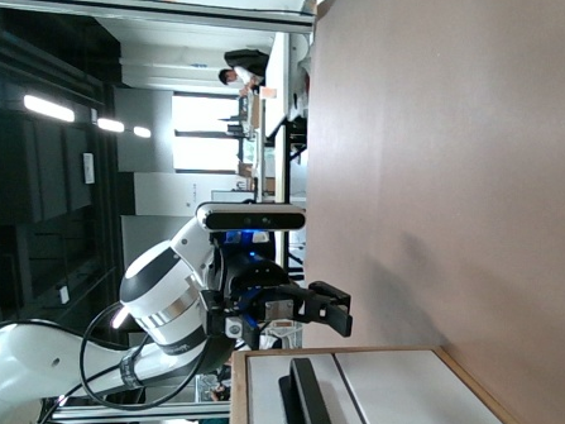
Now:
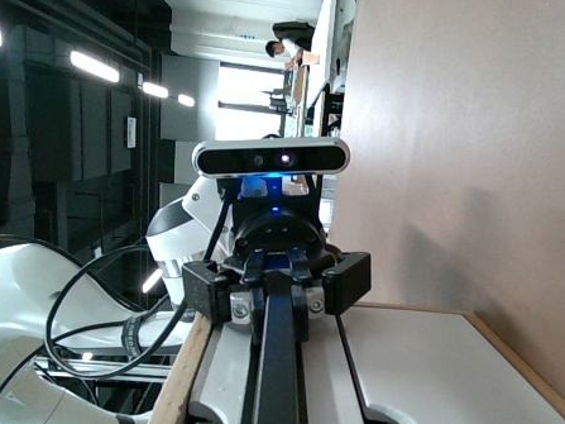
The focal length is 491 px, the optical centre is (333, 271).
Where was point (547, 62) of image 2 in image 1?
[474, 164]
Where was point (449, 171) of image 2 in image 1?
[410, 229]
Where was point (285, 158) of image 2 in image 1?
moved
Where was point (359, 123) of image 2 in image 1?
[325, 168]
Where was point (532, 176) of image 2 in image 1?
[471, 247]
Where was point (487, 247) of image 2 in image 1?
[444, 295]
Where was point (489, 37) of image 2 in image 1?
[431, 130]
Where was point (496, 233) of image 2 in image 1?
[450, 285]
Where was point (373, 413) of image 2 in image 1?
out of view
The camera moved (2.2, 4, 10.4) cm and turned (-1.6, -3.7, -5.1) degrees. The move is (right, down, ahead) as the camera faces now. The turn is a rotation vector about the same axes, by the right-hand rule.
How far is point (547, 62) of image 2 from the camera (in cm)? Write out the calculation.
Match in image 1: (474, 164)
Lens distortion: small
Without the rotation = (474, 164) rotated by (1.6, 3.7, 5.1) degrees = (520, 162)
Parallax in y = 162 - 62 = 100 px
Pixels from centre = 162 - 271 = -109 px
Depth = (focal length * move down - pixels from centre * move ahead) / parallax = (491 * 4 - (-109) * 10.4) / 100 = (1964 - (-1133.6)) / 100 = 3097.6 / 100 = 31.0 cm
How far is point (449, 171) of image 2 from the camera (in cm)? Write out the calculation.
Match in image 1: (410, 229)
Lens distortion: small
Without the rotation = (410, 229) rotated by (1.6, 3.7, 5.1) degrees = (447, 223)
Parallax in y = 223 - 171 = 52 px
Pixels from centre = 223 - 271 = -48 px
Depth = (focal length * move down - pixels from centre * move ahead) / parallax = (491 * 4 - (-48) * 10.4) / 52 = (1964 - (-499.2)) / 52 = 2463.2 / 52 = 47.4 cm
